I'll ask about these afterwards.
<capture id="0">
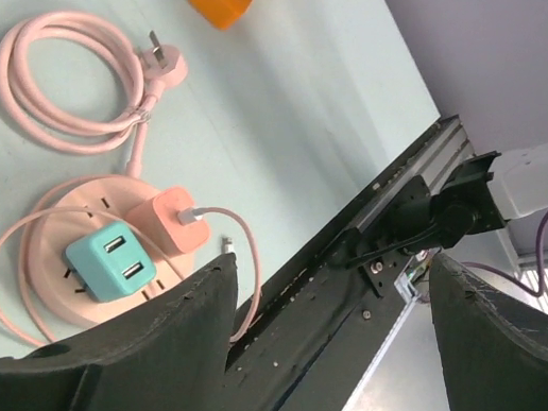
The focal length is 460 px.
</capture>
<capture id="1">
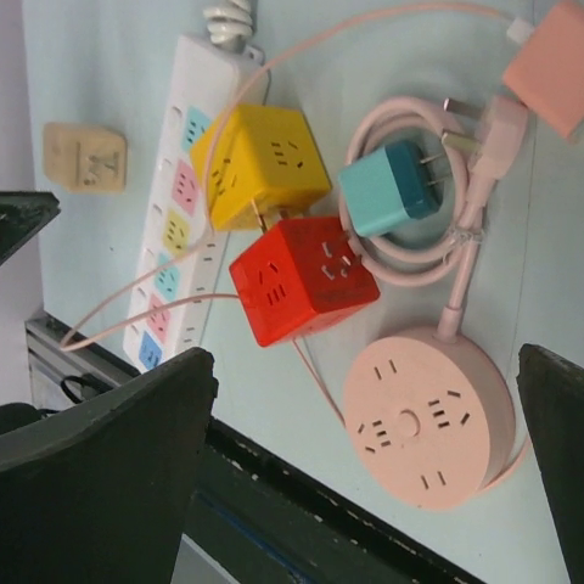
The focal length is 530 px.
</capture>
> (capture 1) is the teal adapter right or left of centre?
Right.
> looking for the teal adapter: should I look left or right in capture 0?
Left.
